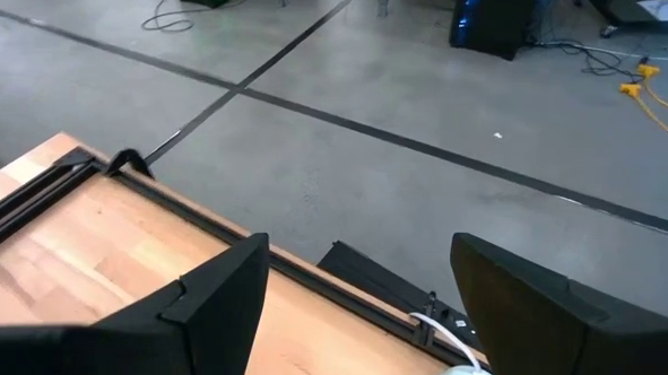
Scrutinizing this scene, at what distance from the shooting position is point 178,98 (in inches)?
94.15

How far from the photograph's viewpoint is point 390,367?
0.479m

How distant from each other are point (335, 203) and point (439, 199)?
0.492 metres

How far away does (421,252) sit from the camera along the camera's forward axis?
155.5 centimetres

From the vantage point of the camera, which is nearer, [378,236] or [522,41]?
[378,236]

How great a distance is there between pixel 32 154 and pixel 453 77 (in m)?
2.273

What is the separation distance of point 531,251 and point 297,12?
105.70 inches

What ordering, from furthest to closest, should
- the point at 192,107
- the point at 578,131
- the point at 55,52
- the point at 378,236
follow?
the point at 55,52
the point at 192,107
the point at 578,131
the point at 378,236

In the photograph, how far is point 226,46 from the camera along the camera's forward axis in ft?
9.281

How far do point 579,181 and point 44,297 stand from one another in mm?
2045

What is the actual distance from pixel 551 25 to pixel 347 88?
1.739 metres

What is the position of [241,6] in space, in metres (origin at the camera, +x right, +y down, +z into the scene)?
(-0.844, -1.649, 3.304)

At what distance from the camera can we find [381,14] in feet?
10.097

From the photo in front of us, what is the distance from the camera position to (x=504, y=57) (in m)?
2.545

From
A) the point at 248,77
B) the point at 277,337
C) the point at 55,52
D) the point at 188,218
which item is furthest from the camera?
the point at 55,52

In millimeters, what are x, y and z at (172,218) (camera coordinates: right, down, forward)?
(-291, 56, 656)

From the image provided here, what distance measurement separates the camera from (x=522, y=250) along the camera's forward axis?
153.8 cm

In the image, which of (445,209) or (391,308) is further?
(445,209)

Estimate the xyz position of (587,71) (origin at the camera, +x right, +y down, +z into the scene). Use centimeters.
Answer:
(164.5, -75.3, 237.7)

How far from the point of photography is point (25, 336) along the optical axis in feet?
0.113

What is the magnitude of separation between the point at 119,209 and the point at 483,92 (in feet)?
7.181

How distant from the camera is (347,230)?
5.382 feet

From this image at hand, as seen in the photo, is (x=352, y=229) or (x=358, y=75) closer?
(x=352, y=229)
